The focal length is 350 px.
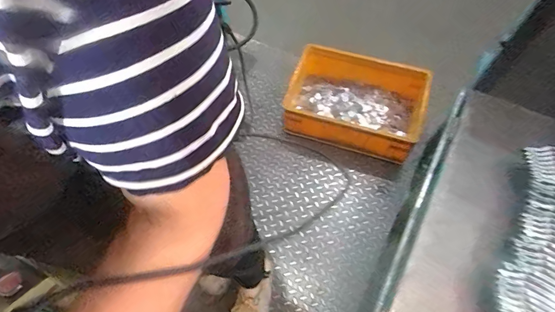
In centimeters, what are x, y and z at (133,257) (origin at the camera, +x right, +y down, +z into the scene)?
(-10.4, 7.3, 24.9)

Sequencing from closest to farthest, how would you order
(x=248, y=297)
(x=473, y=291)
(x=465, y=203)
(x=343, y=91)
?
(x=473, y=291) < (x=465, y=203) < (x=248, y=297) < (x=343, y=91)

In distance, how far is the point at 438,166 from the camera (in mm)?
976

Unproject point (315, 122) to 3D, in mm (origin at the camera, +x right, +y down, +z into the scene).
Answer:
(136, -122, 1235)

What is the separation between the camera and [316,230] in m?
1.197

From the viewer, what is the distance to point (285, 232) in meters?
1.186

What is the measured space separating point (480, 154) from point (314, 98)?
2.108 feet

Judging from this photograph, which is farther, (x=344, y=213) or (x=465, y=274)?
(x=344, y=213)

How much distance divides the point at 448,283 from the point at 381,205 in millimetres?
437

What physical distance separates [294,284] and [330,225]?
23.5 cm

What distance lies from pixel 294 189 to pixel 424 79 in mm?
618

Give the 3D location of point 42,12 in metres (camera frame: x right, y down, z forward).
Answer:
(-0.081, -0.050, 0.120)

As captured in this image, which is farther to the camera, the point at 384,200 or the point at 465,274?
the point at 384,200

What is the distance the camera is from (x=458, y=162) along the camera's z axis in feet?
3.283

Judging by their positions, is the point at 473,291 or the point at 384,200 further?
the point at 384,200

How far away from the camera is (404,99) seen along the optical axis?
138.4 cm

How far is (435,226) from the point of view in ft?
2.832

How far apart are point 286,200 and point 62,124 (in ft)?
3.641

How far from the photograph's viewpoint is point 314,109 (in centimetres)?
136.6

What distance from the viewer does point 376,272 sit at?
1124 mm

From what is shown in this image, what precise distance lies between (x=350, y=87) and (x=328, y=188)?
424mm

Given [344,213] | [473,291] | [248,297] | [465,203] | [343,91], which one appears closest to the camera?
[473,291]

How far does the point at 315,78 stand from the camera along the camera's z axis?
1446 mm
